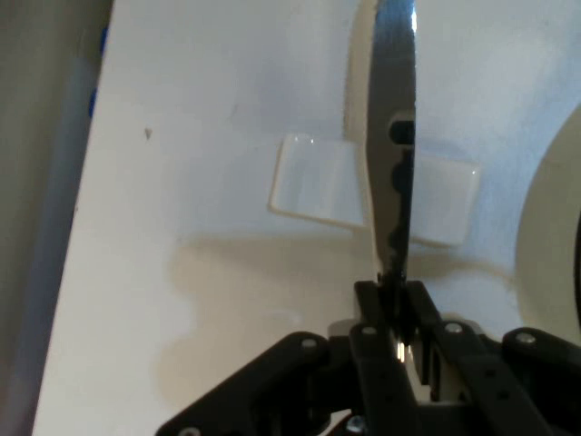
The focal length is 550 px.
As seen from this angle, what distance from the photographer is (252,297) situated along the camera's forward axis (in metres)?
0.229

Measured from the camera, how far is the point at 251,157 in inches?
8.99

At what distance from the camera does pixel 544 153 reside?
0.206 metres

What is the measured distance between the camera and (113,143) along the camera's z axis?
240 mm

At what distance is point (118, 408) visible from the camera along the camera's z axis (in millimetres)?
242

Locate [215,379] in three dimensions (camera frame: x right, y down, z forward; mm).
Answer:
(-32, 69, 233)

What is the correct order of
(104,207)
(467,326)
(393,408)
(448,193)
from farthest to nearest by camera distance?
(104,207) → (448,193) → (467,326) → (393,408)

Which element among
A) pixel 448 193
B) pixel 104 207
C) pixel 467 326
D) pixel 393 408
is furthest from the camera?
pixel 104 207

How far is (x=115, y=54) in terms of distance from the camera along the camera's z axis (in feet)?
0.786

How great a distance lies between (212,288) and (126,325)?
0.043 meters

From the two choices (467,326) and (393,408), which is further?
(467,326)

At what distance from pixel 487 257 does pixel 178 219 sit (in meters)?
0.127

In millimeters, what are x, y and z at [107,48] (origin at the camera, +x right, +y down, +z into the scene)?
(-80, -73, 240)

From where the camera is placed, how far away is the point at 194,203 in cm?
23.4

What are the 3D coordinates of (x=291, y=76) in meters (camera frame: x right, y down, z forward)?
(0.000, -0.057, 0.224)

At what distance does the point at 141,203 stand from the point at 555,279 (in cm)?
16.9

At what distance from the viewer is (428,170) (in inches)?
8.11

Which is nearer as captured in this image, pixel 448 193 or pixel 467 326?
pixel 467 326

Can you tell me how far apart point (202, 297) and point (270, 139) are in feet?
0.239

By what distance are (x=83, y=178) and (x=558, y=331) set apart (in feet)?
0.669

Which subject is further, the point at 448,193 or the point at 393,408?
the point at 448,193

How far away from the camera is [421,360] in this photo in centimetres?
14.7

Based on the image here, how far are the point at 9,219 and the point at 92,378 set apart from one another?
162mm
